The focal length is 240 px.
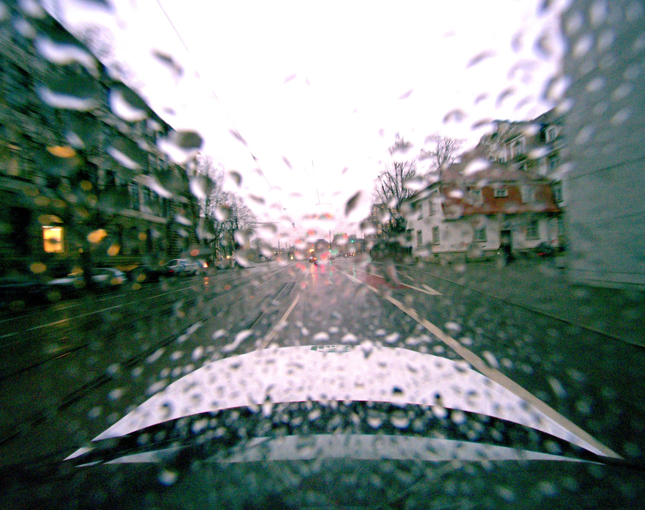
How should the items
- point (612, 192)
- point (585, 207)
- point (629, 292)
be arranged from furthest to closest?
1. point (585, 207)
2. point (612, 192)
3. point (629, 292)

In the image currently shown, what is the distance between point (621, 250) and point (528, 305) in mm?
3752

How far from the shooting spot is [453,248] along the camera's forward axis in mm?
23433

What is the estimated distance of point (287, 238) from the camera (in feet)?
105

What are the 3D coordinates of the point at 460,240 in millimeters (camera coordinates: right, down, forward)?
(13014, -1240, 23540)

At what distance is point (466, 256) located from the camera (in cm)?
2338

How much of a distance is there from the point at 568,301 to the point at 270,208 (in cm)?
2905

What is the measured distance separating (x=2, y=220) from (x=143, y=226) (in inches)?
489

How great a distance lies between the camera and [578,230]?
28.2 feet

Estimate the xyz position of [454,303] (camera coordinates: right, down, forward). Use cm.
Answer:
(386, 149, 732)

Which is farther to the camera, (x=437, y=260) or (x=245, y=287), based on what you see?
(x=437, y=260)

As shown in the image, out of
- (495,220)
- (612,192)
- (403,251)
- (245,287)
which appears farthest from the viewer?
(403,251)

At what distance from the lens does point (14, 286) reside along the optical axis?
1015 centimetres

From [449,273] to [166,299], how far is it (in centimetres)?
1556

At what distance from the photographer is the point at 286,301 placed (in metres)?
7.98

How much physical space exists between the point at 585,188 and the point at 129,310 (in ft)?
52.1

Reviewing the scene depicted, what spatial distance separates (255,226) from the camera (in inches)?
1707

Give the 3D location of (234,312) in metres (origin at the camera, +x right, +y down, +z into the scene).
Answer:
(-2.65, 1.65, 6.89)

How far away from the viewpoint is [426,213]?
91.0 feet

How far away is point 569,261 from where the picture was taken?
8.95 metres

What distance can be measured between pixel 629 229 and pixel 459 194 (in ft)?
58.7

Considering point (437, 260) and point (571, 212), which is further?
point (437, 260)

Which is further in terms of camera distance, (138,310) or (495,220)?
(495,220)
